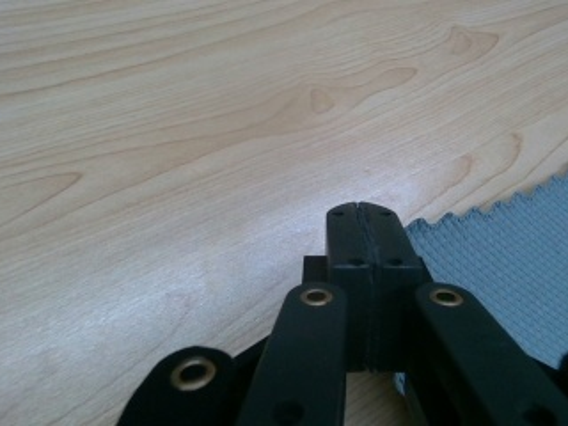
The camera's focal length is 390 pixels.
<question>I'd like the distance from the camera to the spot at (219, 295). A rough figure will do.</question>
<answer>13 centimeters</answer>
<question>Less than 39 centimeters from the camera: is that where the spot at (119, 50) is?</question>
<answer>yes</answer>
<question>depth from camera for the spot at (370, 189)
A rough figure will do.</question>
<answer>16 centimeters</answer>
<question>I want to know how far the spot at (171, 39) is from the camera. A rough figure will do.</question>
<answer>19 centimeters</answer>
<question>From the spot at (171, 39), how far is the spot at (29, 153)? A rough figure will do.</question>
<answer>8 centimeters</answer>
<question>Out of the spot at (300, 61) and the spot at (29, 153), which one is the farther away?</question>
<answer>the spot at (300, 61)</answer>
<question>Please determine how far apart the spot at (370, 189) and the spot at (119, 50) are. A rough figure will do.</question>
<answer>13 centimeters</answer>
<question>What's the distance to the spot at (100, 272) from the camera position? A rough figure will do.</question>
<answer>14 centimeters</answer>
